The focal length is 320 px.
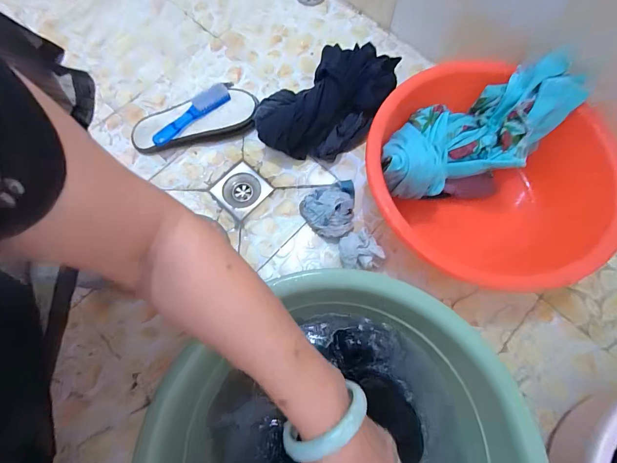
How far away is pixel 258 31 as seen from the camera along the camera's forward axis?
74.7cm

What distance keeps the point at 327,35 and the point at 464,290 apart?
635 millimetres

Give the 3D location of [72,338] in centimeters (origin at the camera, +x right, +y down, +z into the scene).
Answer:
(-40.5, 18.4, 54.4)

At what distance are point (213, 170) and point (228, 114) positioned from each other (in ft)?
0.38

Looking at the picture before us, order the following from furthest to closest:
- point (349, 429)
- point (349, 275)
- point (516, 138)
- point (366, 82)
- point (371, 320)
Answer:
point (366, 82)
point (516, 138)
point (371, 320)
point (349, 275)
point (349, 429)

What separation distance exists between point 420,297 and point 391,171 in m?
0.20

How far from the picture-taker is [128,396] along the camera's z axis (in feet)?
1.71

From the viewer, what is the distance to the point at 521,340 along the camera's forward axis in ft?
1.75

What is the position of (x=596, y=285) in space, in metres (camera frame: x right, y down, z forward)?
(0.507, 0.095, 0.557)

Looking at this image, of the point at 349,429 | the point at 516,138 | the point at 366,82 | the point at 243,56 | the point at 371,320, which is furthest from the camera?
the point at 243,56

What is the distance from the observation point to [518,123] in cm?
51.7

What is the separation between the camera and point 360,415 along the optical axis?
24.8 cm

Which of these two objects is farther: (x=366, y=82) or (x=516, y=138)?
(x=366, y=82)

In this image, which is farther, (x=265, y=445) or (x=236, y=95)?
(x=236, y=95)

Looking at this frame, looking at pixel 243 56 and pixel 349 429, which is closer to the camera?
pixel 349 429

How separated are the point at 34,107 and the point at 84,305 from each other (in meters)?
0.51

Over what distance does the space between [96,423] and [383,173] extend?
61.8 cm

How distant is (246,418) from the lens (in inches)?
17.18

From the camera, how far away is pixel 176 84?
2.304 feet

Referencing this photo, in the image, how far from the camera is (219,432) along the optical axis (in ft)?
1.41

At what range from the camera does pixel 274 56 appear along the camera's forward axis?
729 millimetres

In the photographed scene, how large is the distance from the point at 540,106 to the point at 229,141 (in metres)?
0.57

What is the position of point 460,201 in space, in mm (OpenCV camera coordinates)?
(294, -57, 613)
